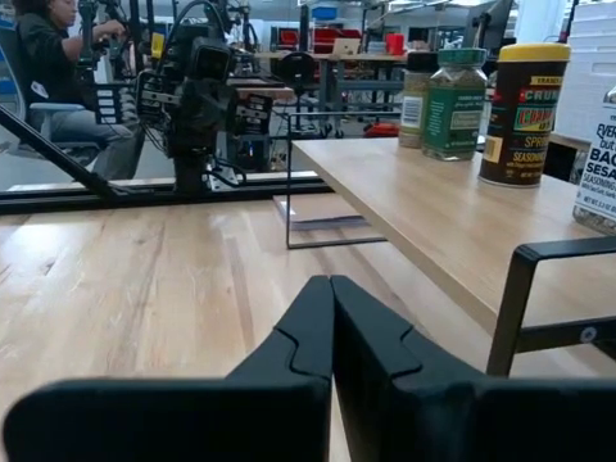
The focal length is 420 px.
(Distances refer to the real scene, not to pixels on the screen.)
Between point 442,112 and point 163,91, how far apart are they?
354mm

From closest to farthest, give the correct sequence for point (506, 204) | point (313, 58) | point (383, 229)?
point (383, 229), point (506, 204), point (313, 58)

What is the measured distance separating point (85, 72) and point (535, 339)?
251.5 cm

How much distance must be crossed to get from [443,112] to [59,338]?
43.0 centimetres

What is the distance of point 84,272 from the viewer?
493 mm

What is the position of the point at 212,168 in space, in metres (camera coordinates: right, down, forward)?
(-0.176, -0.114, 0.758)

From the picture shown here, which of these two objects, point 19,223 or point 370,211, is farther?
point 19,223

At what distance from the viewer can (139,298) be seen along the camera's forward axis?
1.459 ft

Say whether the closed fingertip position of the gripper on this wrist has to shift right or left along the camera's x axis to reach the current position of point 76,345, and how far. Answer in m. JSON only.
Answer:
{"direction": "left", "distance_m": 0.217}

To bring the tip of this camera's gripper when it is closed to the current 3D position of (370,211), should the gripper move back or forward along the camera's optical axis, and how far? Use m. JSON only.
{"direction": "forward", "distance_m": 0.187}

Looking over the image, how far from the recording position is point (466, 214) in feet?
0.948

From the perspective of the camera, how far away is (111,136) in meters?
2.340

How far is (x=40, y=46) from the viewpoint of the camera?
206.0 centimetres

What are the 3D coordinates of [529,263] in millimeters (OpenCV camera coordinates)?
(79, 12, 153)

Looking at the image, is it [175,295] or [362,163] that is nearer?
[362,163]

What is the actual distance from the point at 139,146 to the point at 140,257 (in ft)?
7.442

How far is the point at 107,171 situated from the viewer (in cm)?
249.2

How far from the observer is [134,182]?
0.818m

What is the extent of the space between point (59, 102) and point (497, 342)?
2.638m

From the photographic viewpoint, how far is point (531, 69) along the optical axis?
31.1cm

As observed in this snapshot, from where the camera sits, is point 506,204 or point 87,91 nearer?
point 506,204

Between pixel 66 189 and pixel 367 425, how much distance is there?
0.810 metres

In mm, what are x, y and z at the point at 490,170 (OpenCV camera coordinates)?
(154, -51, 357)

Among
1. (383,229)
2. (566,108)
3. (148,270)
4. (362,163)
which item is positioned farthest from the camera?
(566,108)

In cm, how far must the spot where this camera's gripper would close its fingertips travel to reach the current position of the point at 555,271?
15.8

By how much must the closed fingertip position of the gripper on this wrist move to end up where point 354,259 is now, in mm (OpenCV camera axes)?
(56, 20, 446)

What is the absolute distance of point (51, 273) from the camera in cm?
48.7
